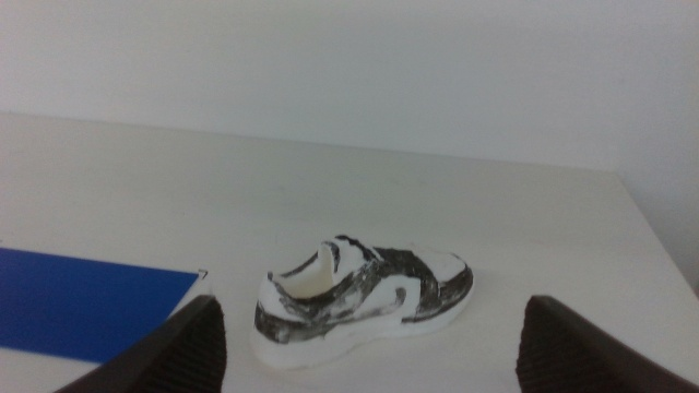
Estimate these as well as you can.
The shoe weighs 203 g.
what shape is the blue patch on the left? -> The visible part looks like a flat four-sided panel with straight edges.
distance the spot at column 87, row 306 and the shoe at column 365, row 293 -> 20.6 centimeters
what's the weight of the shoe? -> 203 g
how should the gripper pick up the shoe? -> Close the jaws gently across its sides so it doesn't get squashed or slip.
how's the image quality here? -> It's a bit soft and dull, with low contrast, but the main things are still recognizable.
what depth is the spot at column 28, row 36 at -> 64.4 centimeters
